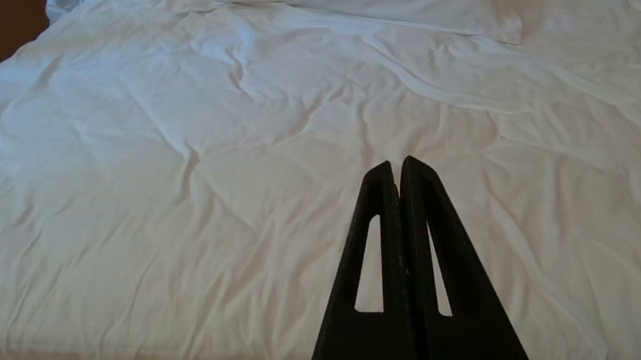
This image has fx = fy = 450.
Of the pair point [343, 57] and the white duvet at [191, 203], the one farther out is point [343, 57].
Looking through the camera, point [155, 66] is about 0.901 m away.
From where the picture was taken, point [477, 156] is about 0.627 m away.
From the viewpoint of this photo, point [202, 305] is 0.497 m away.
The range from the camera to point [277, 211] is 0.578 m.
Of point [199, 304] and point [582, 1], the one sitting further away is point [582, 1].
